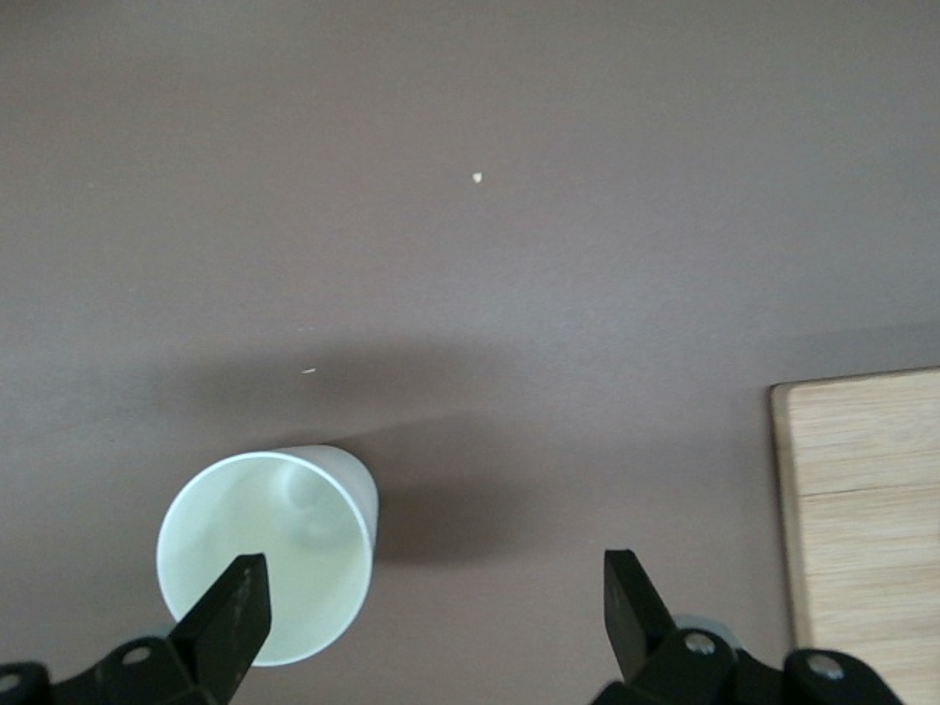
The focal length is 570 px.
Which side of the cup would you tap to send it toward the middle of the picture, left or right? left
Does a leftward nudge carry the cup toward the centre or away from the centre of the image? away from the centre
